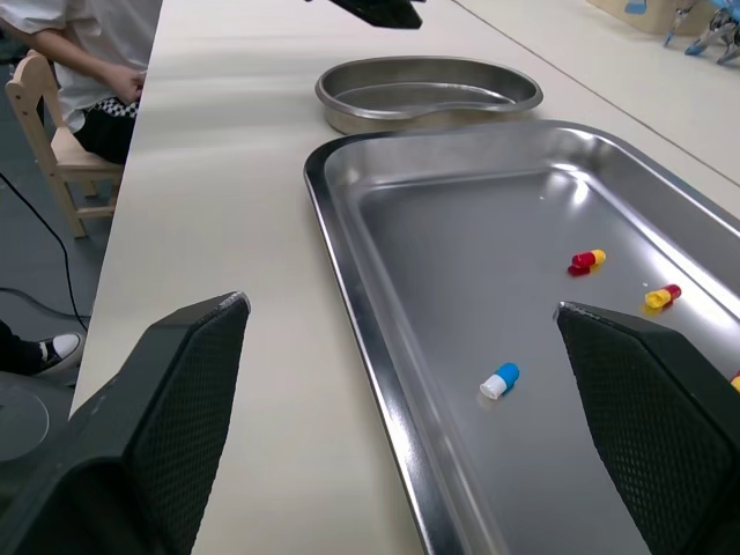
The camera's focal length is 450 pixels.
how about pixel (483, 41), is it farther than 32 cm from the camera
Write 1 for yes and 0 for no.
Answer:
1
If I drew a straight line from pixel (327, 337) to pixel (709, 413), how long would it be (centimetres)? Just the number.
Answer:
14.7
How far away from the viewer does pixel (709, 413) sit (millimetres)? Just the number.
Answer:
60
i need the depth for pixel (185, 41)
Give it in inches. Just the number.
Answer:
18.4
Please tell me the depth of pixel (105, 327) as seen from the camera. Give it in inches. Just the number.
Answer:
7.6
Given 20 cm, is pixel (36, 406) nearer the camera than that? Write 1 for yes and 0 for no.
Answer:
0
